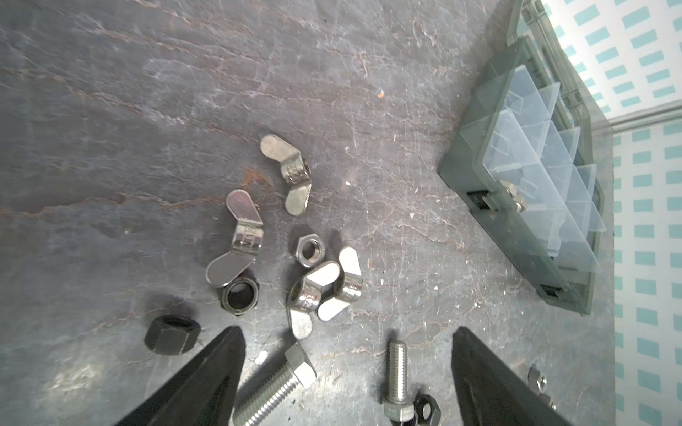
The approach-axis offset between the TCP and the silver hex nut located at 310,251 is 84 millimetres.
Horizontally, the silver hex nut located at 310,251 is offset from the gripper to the left.
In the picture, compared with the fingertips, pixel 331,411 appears lower.
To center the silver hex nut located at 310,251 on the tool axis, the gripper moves 24 millimetres to the left and 21 millimetres down.
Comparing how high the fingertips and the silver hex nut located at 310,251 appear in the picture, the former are lower.
